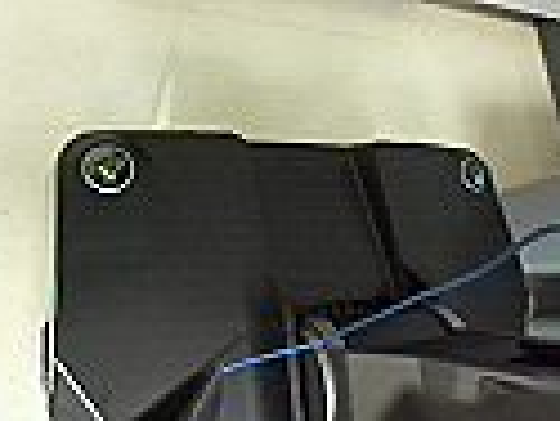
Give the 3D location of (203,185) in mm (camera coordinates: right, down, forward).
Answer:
(-90, -29, 481)

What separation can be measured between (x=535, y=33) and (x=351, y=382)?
1432 mm

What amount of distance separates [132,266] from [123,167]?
108 millimetres

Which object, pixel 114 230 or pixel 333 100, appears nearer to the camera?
pixel 114 230

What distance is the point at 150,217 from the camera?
0.452 metres

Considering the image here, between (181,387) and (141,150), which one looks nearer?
(181,387)

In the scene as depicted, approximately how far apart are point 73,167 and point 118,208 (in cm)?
6.3

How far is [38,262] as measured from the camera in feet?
2.165

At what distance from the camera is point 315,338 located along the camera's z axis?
0.388 metres

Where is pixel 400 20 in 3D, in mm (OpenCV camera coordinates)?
(327, -516, 1103)

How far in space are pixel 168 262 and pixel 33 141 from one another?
1.423ft

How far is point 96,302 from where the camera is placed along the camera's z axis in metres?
0.411

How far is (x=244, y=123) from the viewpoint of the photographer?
86.2 cm

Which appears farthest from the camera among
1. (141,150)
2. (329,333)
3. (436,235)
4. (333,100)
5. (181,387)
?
(333,100)

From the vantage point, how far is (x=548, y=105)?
1.276m

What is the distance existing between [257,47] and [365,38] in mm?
305

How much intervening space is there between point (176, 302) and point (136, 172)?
6.01 inches

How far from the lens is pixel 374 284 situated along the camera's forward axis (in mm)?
552

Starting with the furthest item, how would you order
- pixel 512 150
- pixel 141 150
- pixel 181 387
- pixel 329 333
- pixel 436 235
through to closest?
pixel 512 150 > pixel 436 235 > pixel 141 150 > pixel 329 333 > pixel 181 387

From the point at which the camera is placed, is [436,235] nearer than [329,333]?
No

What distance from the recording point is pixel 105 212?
1.436 ft

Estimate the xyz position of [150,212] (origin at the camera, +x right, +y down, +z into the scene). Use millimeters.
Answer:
(-145, 3, 453)

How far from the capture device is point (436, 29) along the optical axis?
1.150 metres
